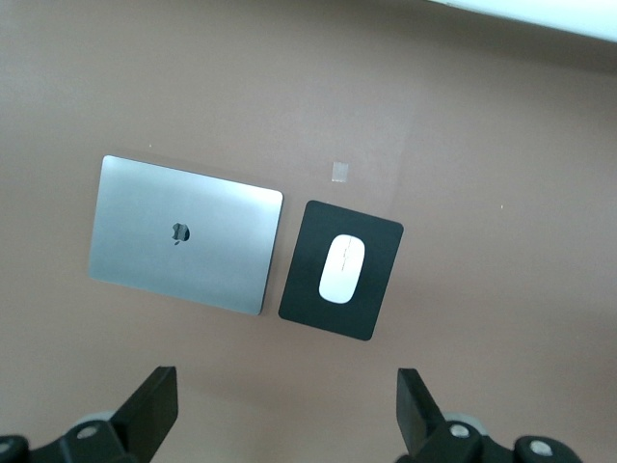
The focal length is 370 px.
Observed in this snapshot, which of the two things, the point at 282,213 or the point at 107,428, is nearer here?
the point at 107,428

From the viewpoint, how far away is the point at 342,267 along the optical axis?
619 mm

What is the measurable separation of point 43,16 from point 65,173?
0.25 m

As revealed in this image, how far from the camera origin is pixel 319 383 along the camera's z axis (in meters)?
0.65

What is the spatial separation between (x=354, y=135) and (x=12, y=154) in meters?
0.58

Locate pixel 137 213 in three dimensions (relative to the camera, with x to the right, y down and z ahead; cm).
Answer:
(-28.9, -3.7, 61.7)

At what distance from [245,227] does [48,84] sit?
0.40m

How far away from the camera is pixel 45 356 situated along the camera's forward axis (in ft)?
2.20

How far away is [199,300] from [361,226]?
300 millimetres

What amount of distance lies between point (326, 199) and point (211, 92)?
252mm

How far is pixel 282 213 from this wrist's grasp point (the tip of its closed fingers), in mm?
462

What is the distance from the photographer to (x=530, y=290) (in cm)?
60.7

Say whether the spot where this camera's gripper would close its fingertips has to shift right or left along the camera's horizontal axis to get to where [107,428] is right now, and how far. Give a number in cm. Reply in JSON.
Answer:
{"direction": "left", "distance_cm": 4.8}

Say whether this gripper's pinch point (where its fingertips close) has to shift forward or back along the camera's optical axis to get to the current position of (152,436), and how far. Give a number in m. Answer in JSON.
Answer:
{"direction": "back", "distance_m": 0.035}

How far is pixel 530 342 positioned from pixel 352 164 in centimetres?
42.0

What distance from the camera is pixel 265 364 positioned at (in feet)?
2.13

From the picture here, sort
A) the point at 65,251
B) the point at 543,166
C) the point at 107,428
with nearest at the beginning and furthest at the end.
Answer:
the point at 107,428
the point at 543,166
the point at 65,251

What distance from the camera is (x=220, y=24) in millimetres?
583

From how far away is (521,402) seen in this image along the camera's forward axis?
0.63 m

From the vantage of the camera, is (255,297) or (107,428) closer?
(107,428)

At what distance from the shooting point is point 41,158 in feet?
2.05

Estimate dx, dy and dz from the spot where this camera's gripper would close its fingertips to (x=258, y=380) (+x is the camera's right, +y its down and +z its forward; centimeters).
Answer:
(-8.2, 19.1, 48.9)

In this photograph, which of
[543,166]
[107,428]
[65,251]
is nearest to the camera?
[107,428]

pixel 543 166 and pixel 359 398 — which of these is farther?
pixel 359 398

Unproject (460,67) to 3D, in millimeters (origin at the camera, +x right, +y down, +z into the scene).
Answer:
(229, -260, 572)

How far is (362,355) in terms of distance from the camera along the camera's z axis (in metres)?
0.64

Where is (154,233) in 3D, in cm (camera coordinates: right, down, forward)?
(-26.1, -0.3, 61.9)
